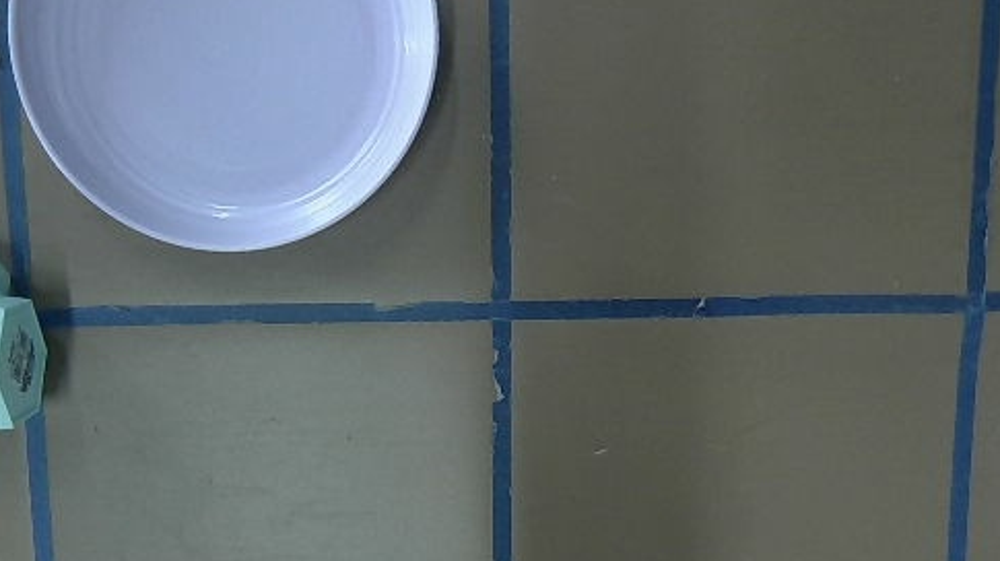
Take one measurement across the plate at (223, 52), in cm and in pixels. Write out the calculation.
Real size ≈ 19.6 cm
Opposite edges: (15, 71), (434, 71)
Apparent size = 434 − 15 = 419 px
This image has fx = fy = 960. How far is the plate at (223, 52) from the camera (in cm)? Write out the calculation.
Depth = focal length × real size / apparent size = 960 × 19.6 / 419 = 44.9 cm
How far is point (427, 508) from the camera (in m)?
0.500
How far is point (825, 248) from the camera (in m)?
0.481
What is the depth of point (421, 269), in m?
0.483
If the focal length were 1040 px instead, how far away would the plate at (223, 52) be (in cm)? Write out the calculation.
Depth = focal length × real size / apparent size = 1040 × 19.6 / 419 = 48.6 cm
